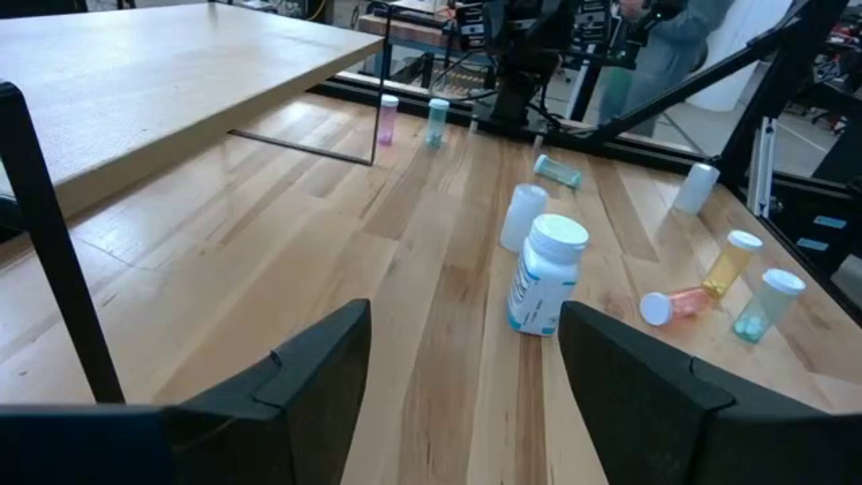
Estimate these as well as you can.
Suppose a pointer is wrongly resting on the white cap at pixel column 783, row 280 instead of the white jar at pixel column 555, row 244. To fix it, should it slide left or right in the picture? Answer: Left
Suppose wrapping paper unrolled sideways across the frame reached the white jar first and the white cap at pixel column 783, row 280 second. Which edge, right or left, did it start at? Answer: Left
